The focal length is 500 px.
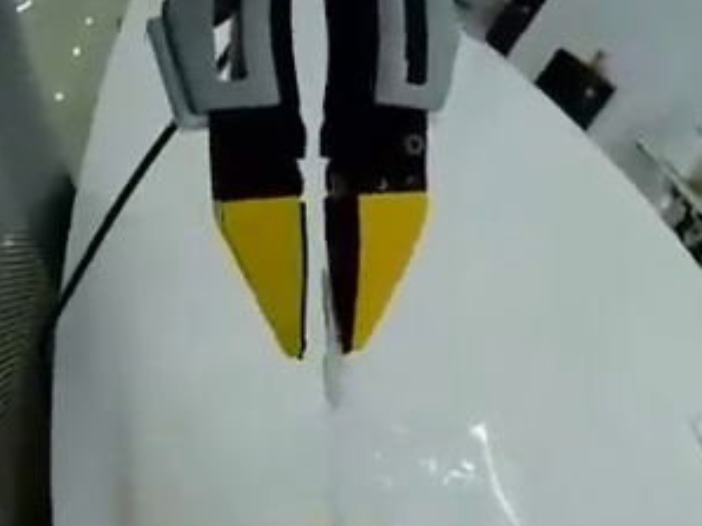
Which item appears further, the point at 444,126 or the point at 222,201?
the point at 444,126

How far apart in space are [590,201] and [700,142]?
1.805 metres

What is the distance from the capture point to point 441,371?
313 millimetres

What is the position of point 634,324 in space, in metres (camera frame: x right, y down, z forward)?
(0.345, 0.069, 0.533)

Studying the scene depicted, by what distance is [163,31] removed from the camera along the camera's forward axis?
0.116 m

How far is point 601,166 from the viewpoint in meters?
1.085

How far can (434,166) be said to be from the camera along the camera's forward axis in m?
0.541

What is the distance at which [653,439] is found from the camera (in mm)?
383

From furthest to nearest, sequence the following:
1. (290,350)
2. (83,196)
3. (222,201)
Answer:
(83,196)
(290,350)
(222,201)

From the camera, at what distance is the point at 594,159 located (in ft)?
3.626

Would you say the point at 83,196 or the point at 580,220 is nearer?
the point at 83,196

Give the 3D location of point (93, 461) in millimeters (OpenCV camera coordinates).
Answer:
(-106, 80, 174)

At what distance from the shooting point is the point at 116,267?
24.9 cm

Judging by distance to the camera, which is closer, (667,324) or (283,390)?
(283,390)

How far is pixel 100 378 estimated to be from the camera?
20.2 centimetres

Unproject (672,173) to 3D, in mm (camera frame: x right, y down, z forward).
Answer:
(1570, -459, 2051)

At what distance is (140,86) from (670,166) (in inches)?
95.85

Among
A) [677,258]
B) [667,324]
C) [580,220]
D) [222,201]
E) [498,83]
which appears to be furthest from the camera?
[498,83]

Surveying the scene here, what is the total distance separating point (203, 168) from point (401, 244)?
239mm

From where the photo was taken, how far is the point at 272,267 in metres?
0.139

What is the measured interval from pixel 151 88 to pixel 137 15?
0.617ft

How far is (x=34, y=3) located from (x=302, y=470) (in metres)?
2.776

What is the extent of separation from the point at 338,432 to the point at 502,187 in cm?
44.6
